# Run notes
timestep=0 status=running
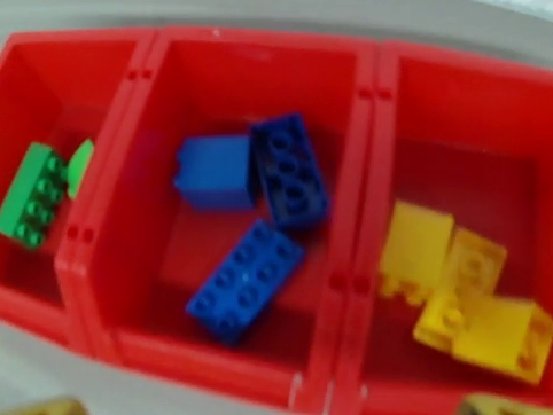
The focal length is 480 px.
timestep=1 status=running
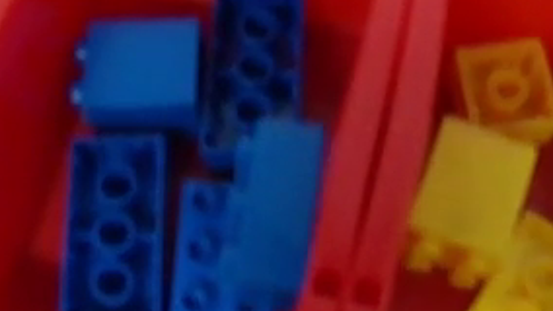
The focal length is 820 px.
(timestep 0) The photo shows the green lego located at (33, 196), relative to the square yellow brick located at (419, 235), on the left.
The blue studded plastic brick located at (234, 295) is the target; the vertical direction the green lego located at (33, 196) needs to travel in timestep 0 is down.
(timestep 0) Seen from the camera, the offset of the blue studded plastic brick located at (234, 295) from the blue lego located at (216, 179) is 11 millimeters to the right, 60 millimeters down and 14 millimeters back.
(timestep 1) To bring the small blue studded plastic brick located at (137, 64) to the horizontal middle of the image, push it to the right.
